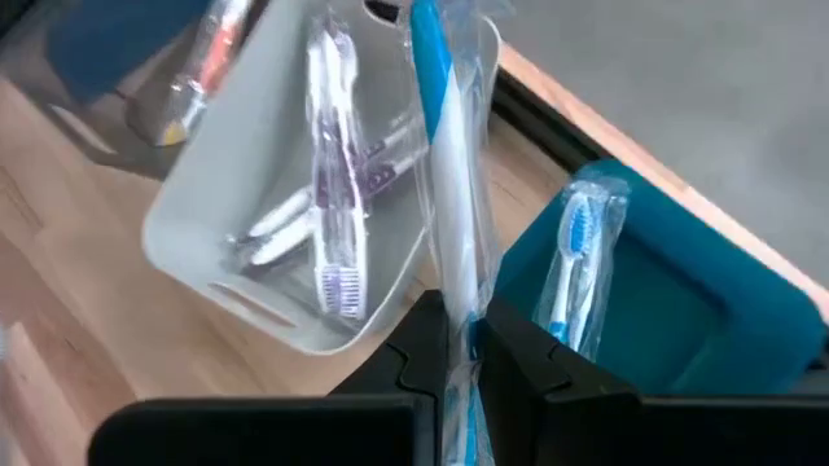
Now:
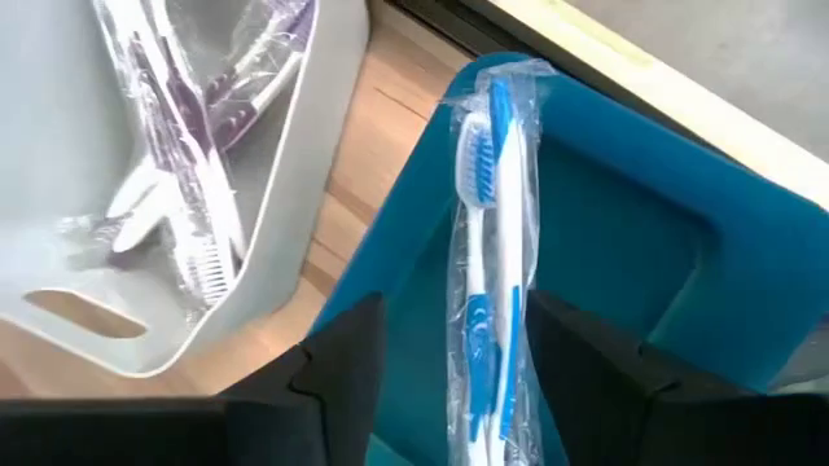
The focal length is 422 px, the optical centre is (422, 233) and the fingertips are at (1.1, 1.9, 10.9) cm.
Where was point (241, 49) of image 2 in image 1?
[392, 130]
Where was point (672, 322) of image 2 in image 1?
[694, 375]
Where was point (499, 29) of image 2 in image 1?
[586, 148]
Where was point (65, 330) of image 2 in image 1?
[249, 313]
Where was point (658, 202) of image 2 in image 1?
[689, 285]
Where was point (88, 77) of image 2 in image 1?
[268, 133]
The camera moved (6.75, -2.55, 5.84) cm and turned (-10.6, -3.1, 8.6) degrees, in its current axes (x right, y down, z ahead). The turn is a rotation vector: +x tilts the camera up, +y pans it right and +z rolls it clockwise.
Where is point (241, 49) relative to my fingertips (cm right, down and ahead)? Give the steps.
Match in image 1: (392, 130)
Lens distortion: small
With the camera's turn undone = (392, 130) rotated by (10.6, 3.1, -8.6) degrees = (392, 48)
Disparity in x = 392 − 241 = 151 px
Pixels from centre = 392 − 422 = -30 px
Depth = (focal length × move right − pixels from centre × move ahead) / disparity = (422 × 6.75 − (-30) × 5.84) / 151 = (2848.5 − (-175.2)) / 151 = 3023.7 / 151 = 20.0 cm
Right of the camera = (x − centre x) × depth / focal length = (241 − 422) × 20.0 / 422 = -8.6 cm
Down from the camera = (y − centre y) × depth / focal length = (49 − 233) × 20.0 / 422 = -8.7 cm
Offset = (right, down, depth) − fingertips = (-8.6, -8.7, 20.0) − (1.1, 1.9, 10.9) = (-9.7, -10.6, 9.1) cm
Between the fingers? no
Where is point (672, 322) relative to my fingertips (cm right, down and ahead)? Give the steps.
Match in image 1: (694, 375)
Lens distortion: small
With the camera's turn undone = (694, 375) rotated by (10.6, 3.1, -8.6) degrees = (730, 253)
Disparity in y = 253 − 322 = -69 px
Pixels from centre = 253 − 233 = 20 px
Depth = (focal length × move down − pixels from centre × move ahead) / disparity = (422 × (-2.55) − 20 × 5.84) / (-69) = (-1076.1 − 116.8) / (-69) = -1192.9 / (-69) = 17.3 cm
Right of the camera ≈ 10.3 cm
Down from the camera ≈ 3.8 cm
Offset = (right, down, depth) − fingertips = (10.3, 3.8, 17.3) − (1.1, 1.9, 10.9) = (9.2, 1.9, 6.4) cm
Between the fingers? no
